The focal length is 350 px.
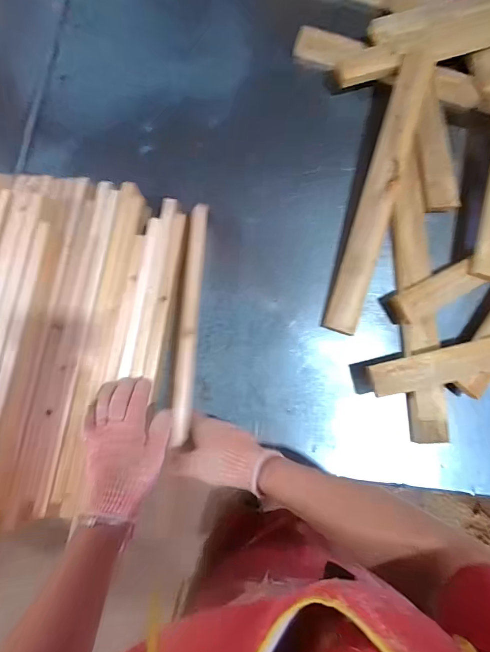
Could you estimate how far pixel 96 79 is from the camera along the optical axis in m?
0.673

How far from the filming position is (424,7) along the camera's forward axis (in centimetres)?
65.8

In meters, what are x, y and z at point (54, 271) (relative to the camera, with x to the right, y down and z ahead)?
(-0.300, -0.086, 0.546)

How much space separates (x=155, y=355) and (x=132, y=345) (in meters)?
0.038

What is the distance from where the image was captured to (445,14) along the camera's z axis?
65.2 cm

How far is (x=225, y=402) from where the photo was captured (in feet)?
1.844

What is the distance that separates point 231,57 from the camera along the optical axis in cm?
68.7

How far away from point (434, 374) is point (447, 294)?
14.3 cm

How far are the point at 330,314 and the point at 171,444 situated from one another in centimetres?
32.4

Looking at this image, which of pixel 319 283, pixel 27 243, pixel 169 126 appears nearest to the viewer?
pixel 27 243

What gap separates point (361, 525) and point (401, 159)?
56.9 cm

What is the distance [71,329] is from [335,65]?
672 millimetres

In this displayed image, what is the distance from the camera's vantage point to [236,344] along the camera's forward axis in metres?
0.583

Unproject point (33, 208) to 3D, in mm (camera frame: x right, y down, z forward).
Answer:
(-315, -176, 516)

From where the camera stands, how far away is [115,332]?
0.529m

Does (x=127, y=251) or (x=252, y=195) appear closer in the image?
(x=127, y=251)

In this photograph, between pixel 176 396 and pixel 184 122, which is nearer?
pixel 176 396

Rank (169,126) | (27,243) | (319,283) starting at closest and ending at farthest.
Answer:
(27,243)
(319,283)
(169,126)

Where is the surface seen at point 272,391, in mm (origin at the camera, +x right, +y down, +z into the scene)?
(45, 109, 570)

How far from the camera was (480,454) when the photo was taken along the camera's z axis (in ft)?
1.847

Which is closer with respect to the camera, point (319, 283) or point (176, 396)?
point (176, 396)

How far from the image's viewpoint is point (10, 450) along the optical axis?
1.604 feet

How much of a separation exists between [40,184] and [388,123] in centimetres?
60.2
